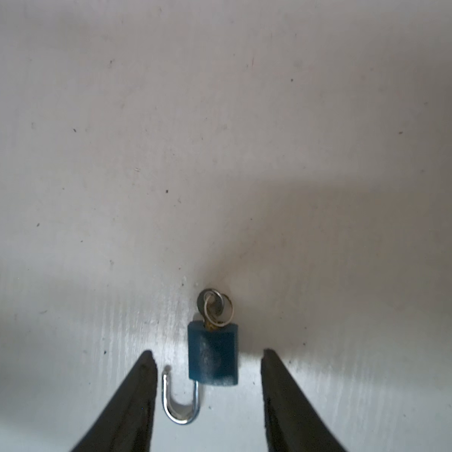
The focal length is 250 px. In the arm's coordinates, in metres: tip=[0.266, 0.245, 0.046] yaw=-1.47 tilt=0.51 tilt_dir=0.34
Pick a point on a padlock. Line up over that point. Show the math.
Padlock: at (211, 335)
Spot straight below the gripper: (213, 335)
Error right in the picture ≈ -0.001 m
Error up in the picture ≈ 0.000 m
Picture right, in the arm's axes = (cos(yaw), sin(yaw)) = (cos(-1.47), sin(-1.47)) = (0.101, -0.995)
Picture up, in the arm's axes = (-sin(yaw), cos(yaw)) = (0.995, 0.101)
Move = error right * picture right + error up * picture up = -0.001 * (0.101, -0.995) + 0.000 * (0.995, 0.101) = (0.000, 0.001) m
Target = tip + move = (0.266, 0.245) + (0.000, 0.001) = (0.266, 0.246) m
Distance to move = sqrt(0.000^2 + 0.001^2) = 0.001 m
Lined up to begin with (within 0.02 m)? 0.001 < 0.02, so yes
